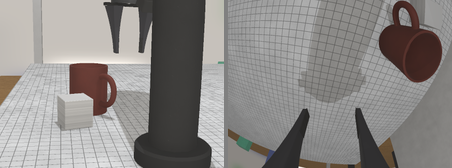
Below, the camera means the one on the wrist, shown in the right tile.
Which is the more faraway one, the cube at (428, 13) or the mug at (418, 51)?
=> the mug
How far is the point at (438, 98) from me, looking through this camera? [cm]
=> 42 cm
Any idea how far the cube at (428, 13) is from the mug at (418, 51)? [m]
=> 0.07 m
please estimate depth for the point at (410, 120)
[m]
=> 0.61 m
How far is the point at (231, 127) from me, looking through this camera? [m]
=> 0.39 m
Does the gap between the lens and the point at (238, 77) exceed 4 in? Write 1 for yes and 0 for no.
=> 1
